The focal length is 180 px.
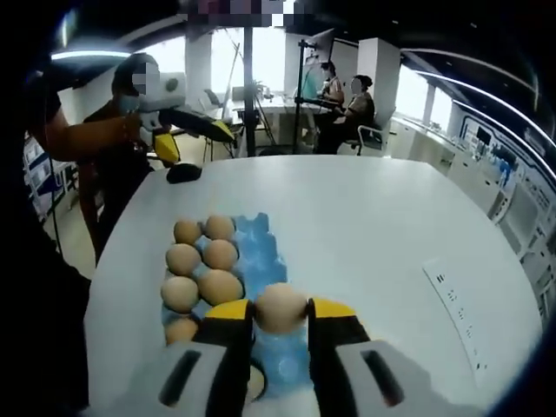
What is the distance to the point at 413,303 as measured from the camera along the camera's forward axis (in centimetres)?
18.8

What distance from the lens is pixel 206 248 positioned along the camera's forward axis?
0.201 metres

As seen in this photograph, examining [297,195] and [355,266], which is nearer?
[355,266]

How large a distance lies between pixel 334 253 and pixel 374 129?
76.40 inches

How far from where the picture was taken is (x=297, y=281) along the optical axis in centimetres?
22.5

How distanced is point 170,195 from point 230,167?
0.592ft

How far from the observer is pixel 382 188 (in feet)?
1.408

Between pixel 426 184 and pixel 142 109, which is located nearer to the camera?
pixel 142 109

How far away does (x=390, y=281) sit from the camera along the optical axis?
0.221 m

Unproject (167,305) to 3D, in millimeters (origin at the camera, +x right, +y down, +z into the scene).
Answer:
(-117, 94, 144)

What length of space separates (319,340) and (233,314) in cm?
4.6

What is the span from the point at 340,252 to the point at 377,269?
6.6cm

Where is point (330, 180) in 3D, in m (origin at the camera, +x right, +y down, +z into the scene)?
(0.123, -0.084, 0.437)

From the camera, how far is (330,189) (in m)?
0.404

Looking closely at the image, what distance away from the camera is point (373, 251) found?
26.6cm

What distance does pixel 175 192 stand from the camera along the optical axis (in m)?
0.375

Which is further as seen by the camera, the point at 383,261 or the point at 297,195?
the point at 297,195
